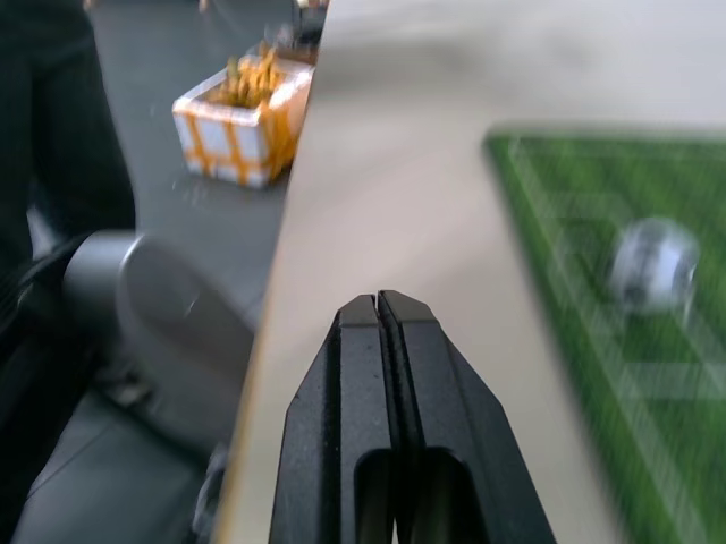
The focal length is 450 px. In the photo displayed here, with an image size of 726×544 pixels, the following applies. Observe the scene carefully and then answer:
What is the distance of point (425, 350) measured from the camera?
0.071 m

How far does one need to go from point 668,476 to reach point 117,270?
318mm

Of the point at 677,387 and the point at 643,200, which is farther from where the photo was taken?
the point at 643,200

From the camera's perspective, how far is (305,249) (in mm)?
160

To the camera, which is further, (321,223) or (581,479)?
(321,223)

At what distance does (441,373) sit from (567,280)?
3.82 inches

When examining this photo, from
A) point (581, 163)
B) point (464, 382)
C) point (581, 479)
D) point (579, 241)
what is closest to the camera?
point (464, 382)

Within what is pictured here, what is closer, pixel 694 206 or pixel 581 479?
pixel 581 479

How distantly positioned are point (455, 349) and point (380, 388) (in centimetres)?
1.6

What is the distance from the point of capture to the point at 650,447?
108 millimetres

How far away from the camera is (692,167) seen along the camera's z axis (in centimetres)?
18.8

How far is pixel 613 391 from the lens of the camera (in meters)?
0.118

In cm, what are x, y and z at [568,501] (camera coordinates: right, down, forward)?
(4.9, 5.3, 10.2)

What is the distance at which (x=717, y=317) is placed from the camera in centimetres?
13.2

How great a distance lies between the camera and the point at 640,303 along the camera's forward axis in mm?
136

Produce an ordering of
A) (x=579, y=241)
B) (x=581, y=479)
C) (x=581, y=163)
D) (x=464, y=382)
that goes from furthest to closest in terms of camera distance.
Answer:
1. (x=581, y=163)
2. (x=579, y=241)
3. (x=581, y=479)
4. (x=464, y=382)

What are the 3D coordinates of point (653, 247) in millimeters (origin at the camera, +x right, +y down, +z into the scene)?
(91, -7, 136)

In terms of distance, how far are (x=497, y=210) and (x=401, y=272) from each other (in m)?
0.051

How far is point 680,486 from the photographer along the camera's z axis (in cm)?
10.1

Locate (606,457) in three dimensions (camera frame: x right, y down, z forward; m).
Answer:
(0.061, 0.045, 0.108)

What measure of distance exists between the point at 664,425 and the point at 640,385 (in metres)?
0.011

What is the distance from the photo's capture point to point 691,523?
0.096 metres

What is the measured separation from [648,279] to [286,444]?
0.406 feet
